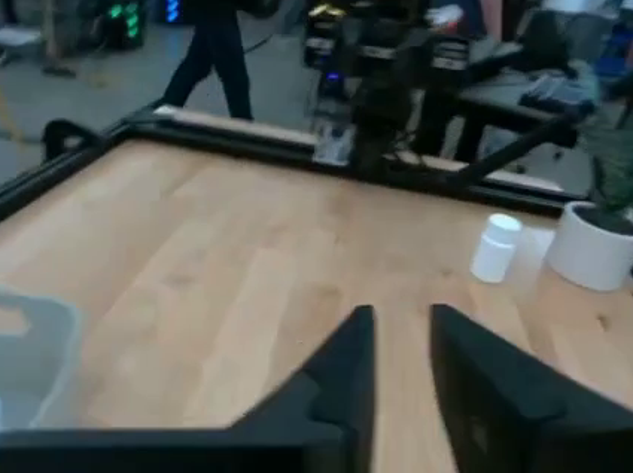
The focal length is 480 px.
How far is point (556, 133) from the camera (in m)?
0.717
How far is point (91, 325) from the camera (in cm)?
39.1
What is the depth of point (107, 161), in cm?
66.6
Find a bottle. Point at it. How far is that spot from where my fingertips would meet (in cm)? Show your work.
Where the fingertips would meet: pixel (399, 319), depth ≈ 11.0 cm
Bottle: pixel (504, 228), depth ≈ 53.3 cm
Ahead = object depth - fingertip depth = 53.3 - 11.0 = 42.3 cm
Right of the fingertips ≈ 15.5 cm
Down from the fingertips ≈ -2.7 cm
Distance = √(ahead² + right² + down²) = √(42.3² + 15.5² + (-2.7)²) = 45.1 cm
